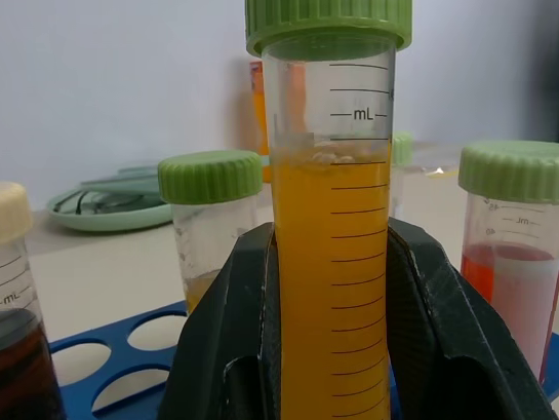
* **viewer distance to the point at (383, 96) (centimetres):** 7.9
* **est. distance the point at (307, 112) to the point at (342, 201) (centimetres):** 1.8
* **the point at (291, 26) range from camera (centimetres):** 7.0
